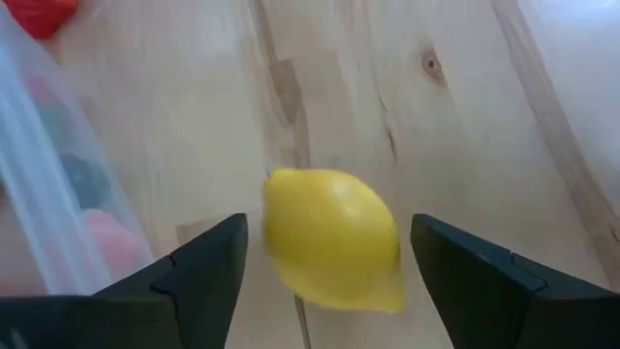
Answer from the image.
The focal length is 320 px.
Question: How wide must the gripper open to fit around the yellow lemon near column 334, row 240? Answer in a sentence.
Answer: The yellow lemon near column 334, row 240 is roughly 4.3 centimetres across.

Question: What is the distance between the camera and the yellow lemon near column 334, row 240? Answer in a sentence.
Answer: Looking through the camera, the yellow lemon near column 334, row 240 is about 9.0 centimetres away.

